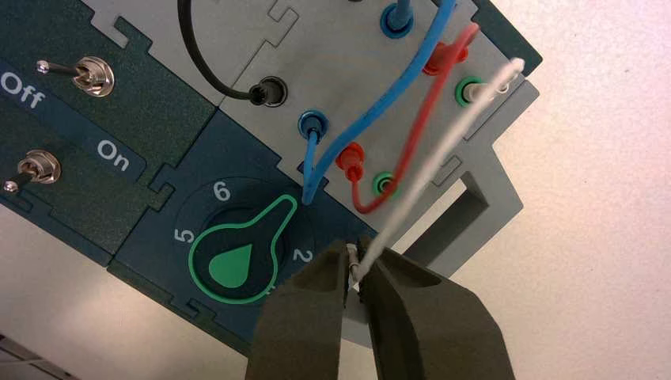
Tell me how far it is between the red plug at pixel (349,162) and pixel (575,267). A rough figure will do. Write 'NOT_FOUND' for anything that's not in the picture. They're about 25cm apart.
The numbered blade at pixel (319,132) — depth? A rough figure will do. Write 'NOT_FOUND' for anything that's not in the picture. NOT_FOUND
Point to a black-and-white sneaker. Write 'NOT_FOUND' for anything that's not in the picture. NOT_FOUND
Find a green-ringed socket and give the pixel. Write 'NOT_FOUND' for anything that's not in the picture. (473,93)
